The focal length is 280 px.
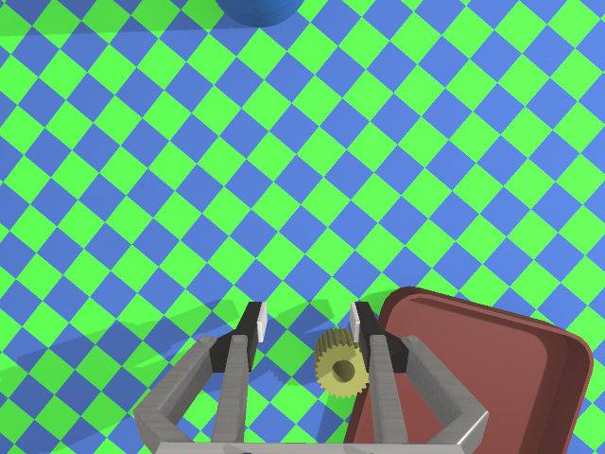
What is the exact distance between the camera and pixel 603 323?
0.554 feet

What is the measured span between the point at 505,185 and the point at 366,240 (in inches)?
3.49

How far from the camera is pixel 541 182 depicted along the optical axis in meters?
0.166

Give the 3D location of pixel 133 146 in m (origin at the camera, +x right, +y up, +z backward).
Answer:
(-0.103, 0.049, -0.170)

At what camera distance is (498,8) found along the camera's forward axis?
0.163 metres

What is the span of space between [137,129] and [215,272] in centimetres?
10.0

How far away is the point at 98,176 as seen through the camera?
0.563 ft

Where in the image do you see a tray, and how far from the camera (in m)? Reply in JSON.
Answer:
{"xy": [492, 367], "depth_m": 0.168}

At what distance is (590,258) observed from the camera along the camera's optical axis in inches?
6.59

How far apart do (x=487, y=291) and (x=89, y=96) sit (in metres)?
0.270

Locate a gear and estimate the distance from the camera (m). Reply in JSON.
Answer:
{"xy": [342, 371], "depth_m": 0.161}

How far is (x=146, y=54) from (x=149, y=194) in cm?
8.4

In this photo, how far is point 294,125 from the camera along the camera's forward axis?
0.551ft

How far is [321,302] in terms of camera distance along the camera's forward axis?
0.564 ft

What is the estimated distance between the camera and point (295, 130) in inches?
6.61

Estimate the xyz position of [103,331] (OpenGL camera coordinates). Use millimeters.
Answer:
(-125, -66, -176)
